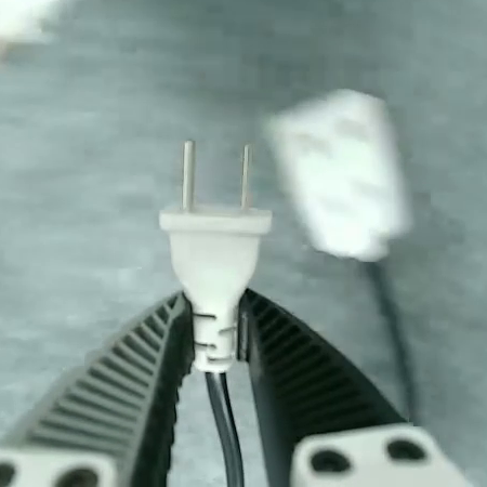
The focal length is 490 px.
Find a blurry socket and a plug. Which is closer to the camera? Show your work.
Blurry socket: pixel (339, 174), depth ≈ 15.4 cm
Plug: pixel (215, 244), depth ≈ 11.4 cm
Comparison: 11.4 < 15.4
Closer: plug
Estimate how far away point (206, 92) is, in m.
0.16
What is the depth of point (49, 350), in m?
0.20
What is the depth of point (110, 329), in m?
0.20
